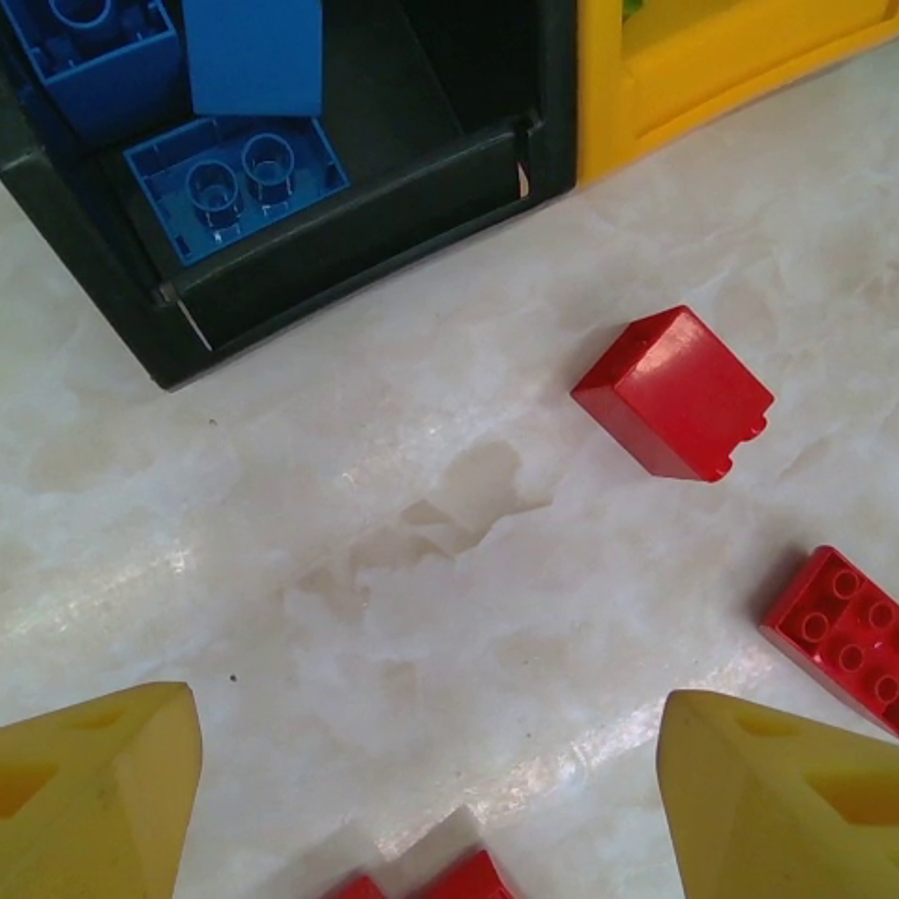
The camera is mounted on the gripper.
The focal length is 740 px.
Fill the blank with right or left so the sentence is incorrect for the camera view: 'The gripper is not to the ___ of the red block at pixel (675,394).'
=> left
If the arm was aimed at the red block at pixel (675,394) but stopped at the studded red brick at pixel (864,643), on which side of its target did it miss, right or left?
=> right
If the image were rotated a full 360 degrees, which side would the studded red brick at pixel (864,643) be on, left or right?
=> right
